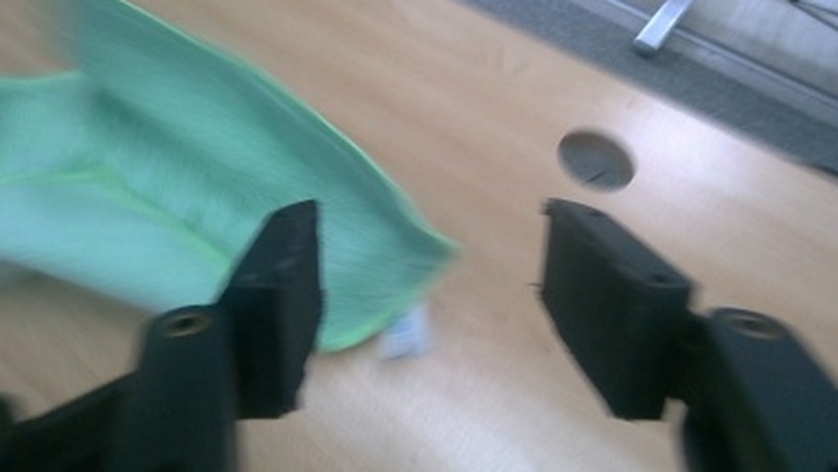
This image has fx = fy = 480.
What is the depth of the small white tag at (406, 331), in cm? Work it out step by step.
True span ≈ 2.1 cm
Edges: (384, 331), (428, 331)
Span in the image = 428 - 384 = 44 px
Distance from the camera = focal length × true span / span in the image = 480 × 2.1 / 44 = 22.9 cm
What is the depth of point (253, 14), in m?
0.350
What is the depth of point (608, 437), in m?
0.213
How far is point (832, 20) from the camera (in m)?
1.416
